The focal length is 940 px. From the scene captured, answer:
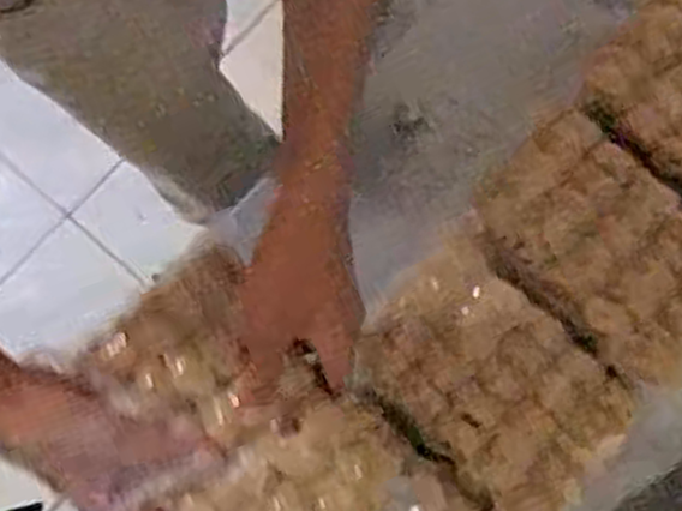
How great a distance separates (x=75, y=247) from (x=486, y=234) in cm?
105.2

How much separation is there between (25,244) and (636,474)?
1.197 meters

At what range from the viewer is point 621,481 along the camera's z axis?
2.151 feet

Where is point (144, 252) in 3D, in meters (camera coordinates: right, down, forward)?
(-0.325, -0.004, 1.619)

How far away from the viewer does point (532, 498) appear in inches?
25.71

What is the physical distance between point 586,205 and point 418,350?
16.6 centimetres

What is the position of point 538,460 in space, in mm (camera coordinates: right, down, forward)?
(141, 147, 661)

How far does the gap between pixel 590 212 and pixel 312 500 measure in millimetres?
297

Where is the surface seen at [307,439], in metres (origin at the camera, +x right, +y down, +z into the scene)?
(-0.019, 0.110, 0.566)

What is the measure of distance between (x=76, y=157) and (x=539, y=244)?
45.03 inches

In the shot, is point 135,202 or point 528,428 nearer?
point 528,428

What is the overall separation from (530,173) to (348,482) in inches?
10.94

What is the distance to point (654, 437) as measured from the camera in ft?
2.167

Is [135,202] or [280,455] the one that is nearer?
[280,455]

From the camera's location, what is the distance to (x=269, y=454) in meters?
0.566

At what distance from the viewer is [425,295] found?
68.0 centimetres

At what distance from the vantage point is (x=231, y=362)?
0.577 meters

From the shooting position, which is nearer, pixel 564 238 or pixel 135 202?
pixel 564 238

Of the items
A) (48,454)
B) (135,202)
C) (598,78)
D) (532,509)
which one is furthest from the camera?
(135,202)

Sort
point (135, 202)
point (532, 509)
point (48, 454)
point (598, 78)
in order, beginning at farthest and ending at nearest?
point (135, 202), point (598, 78), point (532, 509), point (48, 454)

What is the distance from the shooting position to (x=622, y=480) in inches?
25.81

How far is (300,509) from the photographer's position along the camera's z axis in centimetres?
56.4

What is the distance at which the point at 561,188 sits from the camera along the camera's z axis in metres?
0.694
